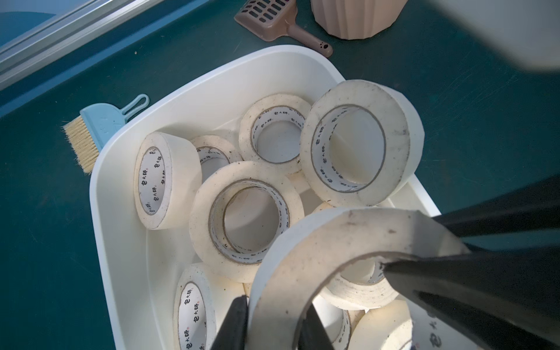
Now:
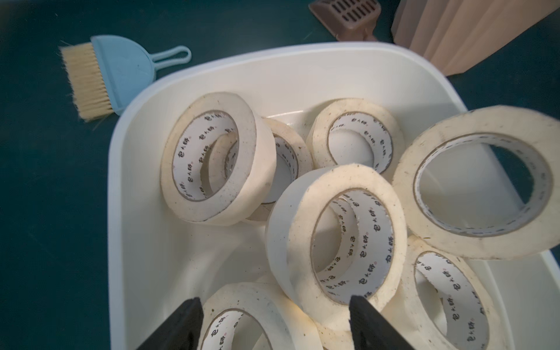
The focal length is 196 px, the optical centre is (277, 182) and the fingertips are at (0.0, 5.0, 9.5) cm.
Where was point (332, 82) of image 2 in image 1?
[245, 89]
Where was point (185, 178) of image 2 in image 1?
[151, 199]
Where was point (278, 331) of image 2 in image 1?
[204, 290]
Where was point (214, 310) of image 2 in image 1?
[182, 286]
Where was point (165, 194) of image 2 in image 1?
[138, 213]
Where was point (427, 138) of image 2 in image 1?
[310, 119]
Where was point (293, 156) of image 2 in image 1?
[228, 160]
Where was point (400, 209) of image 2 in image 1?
[289, 185]
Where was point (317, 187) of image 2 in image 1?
[205, 188]
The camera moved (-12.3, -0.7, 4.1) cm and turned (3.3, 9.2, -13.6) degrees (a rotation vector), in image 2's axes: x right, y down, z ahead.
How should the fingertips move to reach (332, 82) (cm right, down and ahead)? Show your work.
In image 1: (245, 89)
Lens distortion: small
With the camera's turn undone = (245, 89) rotated by (-3.3, -9.2, 13.6) degrees = (235, 91)
Parallax in x = 235 − 332 = -97 px
Pixels from centre = 235 − 277 = -42 px
Depth = (focal length × move right − pixels from centre × move ahead) ÷ parallax = (196 × (-12.3) − (-42) × 4.1) ÷ (-97) = (-2410.8 − (-172.2)) ÷ (-97) = -2238.6 ÷ (-97) = 23.1 cm
Right of the camera ≈ 6.5 cm
Down from the camera ≈ -11.0 cm
From the fingertips = (right, down, depth) − fingertips = (6.5, -11.0, 23.1) − (0.0, 5.0, 9.5) = (6.5, -16.0, 13.6) cm
Between the fingers? no
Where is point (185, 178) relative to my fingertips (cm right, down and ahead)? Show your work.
In image 1: (151, 199)
Lens distortion: small
With the camera's turn undone = (151, 199) rotated by (-3.3, -9.2, 13.6) degrees = (99, 175)
Parallax in x = 99 − 185 = -86 px
Pixels from centre = 99 − 277 = -178 px
Depth = (focal length × move right − pixels from centre × move ahead) ÷ parallax = (196 × (-12.3) − (-178) × 4.1) ÷ (-86) = (-2410.8 − (-729.8)) ÷ (-86) = -1681 ÷ (-86) = 19.5 cm
Right of the camera = (x − centre x) × depth ÷ focal length = (185 − 277) × 19.5 ÷ 196 = -9.2 cm
Down from the camera = (y − centre y) × depth ÷ focal length = (178 − 182) × 19.5 ÷ 196 = -0.4 cm
From the fingertips = (right, down, depth) − fingertips = (-9.2, -0.4, 19.5) − (0.0, 5.0, 9.5) = (-9.2, -5.4, 10.0) cm
Between the fingers? no
